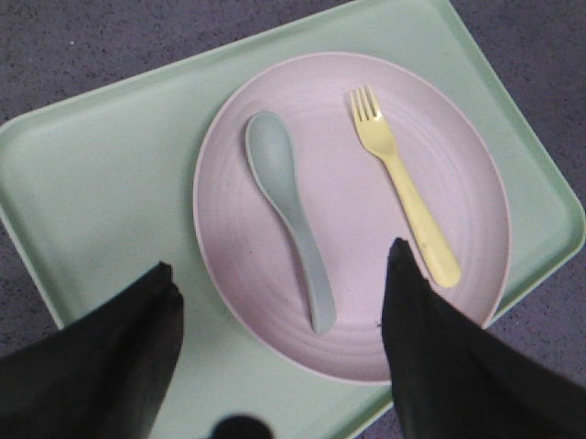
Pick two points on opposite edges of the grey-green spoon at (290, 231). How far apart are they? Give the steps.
Physical size ≈ 14.6 cm
Edges: (259, 113), (318, 333)
Size in the image = √((318 - 259)² + (333 - 113)²) = 228 px
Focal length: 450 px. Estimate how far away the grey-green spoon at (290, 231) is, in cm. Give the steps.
Depth = focal length · physical size / size in the image = 450 · 14.6 / 228 = 28.8 cm
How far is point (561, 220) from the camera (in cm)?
37.5
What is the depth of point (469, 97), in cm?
38.1
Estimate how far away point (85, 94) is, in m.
0.272
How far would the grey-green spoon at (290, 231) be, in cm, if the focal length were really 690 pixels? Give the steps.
Depth = focal length · physical size / size in the image = 690 · 14.6 / 228 = 44.2 cm
